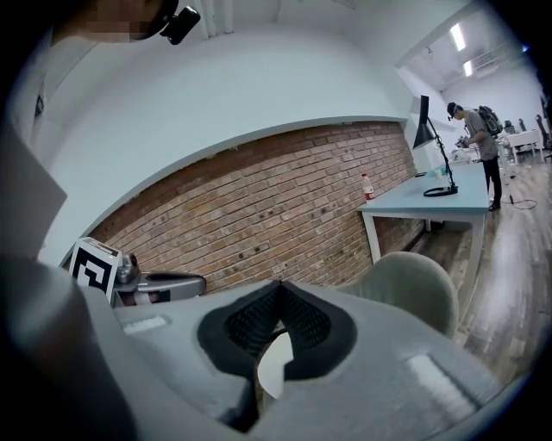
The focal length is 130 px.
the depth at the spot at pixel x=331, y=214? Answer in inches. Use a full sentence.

In this image, the depth of the spot at pixel x=331, y=214 is roughly 34.3 inches.

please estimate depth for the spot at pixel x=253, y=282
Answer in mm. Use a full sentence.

From where the picture was taken, the spot at pixel x=253, y=282 is about 787 millimetres away.

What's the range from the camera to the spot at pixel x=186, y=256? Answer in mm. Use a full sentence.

Along the camera's viewing axis, the spot at pixel x=186, y=256 is 706 millimetres out.

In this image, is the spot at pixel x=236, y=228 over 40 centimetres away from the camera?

Yes.

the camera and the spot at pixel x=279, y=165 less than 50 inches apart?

Yes.

